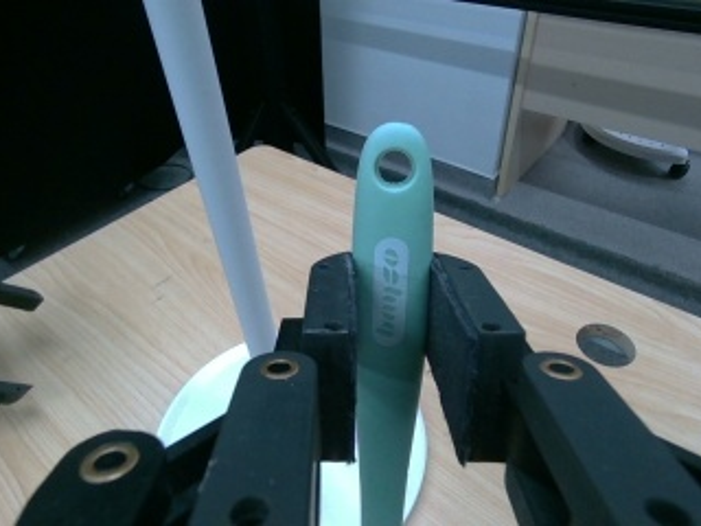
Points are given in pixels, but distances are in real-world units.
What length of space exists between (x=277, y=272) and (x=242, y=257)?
29.1 centimetres

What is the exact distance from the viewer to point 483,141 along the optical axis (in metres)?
1.526

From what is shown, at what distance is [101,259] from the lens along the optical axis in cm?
54.4

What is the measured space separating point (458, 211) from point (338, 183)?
3.433 ft

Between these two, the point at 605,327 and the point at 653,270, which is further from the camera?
the point at 653,270

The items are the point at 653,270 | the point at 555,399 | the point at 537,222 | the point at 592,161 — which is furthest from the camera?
the point at 592,161

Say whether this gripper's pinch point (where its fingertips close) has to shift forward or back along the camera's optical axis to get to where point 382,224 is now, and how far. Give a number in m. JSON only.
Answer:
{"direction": "back", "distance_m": 0.018}

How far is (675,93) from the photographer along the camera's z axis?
3.799ft

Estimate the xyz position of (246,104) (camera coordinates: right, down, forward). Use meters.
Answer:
(-0.385, -0.589, 1.760)

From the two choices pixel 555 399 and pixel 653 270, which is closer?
pixel 555 399

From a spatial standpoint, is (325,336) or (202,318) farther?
(202,318)

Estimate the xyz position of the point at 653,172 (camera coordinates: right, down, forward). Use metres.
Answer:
(1.093, -0.328, 1.705)

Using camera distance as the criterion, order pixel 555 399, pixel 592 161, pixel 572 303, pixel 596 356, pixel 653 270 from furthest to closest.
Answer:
pixel 592 161, pixel 653 270, pixel 572 303, pixel 596 356, pixel 555 399

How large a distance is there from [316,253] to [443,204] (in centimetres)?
118.1

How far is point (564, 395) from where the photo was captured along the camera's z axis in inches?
2.48

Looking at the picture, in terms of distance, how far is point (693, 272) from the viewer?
1.322 metres

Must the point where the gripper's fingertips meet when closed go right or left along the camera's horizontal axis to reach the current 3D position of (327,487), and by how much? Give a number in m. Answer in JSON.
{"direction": "left", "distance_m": 0.025}

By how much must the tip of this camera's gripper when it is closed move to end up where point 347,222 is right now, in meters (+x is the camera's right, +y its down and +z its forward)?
(-0.013, -0.056, 0.470)

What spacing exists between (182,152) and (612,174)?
1616 millimetres

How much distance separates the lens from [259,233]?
0.576 metres

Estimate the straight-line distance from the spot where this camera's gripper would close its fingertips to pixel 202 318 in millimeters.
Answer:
395

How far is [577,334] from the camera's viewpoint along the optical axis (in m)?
0.441

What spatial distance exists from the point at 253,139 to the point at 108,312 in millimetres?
1196

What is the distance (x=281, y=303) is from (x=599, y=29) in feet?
3.837

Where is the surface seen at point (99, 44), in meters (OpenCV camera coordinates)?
(-0.696, -0.606, 1.311)

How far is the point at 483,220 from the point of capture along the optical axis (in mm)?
1587

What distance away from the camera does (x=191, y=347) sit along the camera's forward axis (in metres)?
0.445
